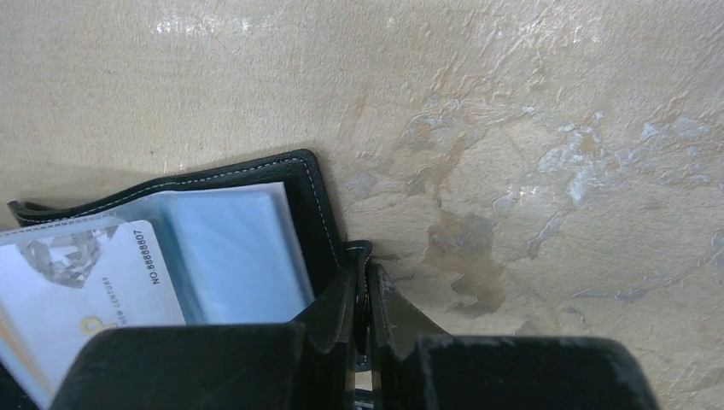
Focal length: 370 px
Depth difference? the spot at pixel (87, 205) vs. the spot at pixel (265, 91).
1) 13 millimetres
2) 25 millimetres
2
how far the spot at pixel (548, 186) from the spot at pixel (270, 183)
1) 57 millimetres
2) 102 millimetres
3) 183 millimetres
2
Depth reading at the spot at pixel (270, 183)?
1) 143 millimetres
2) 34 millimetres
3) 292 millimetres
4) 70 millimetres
1
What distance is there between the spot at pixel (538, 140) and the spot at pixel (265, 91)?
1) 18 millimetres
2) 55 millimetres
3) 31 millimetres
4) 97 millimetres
4
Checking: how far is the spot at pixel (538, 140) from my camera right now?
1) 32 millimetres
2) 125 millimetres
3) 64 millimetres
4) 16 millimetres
2
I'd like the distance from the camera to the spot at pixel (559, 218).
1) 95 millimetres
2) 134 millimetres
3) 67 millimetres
2
